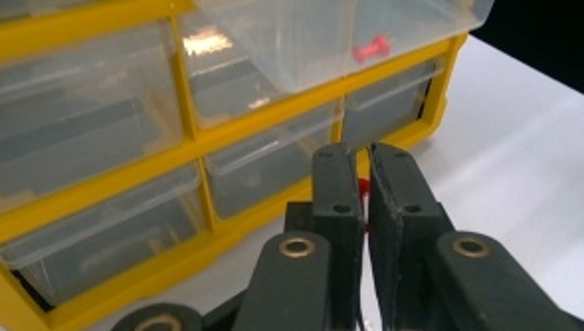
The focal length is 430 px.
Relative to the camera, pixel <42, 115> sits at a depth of 20.9 cm.
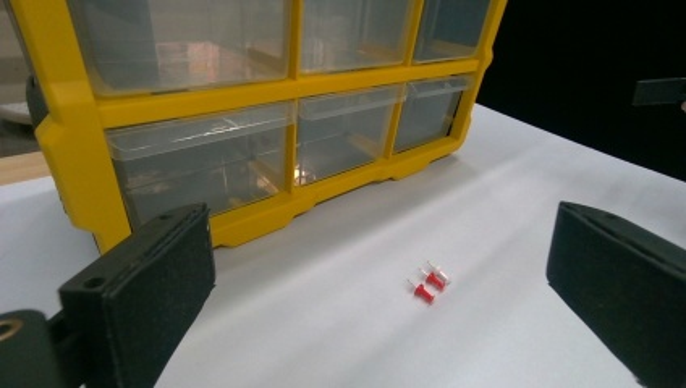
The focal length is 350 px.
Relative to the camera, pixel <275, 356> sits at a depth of 20.2 cm.
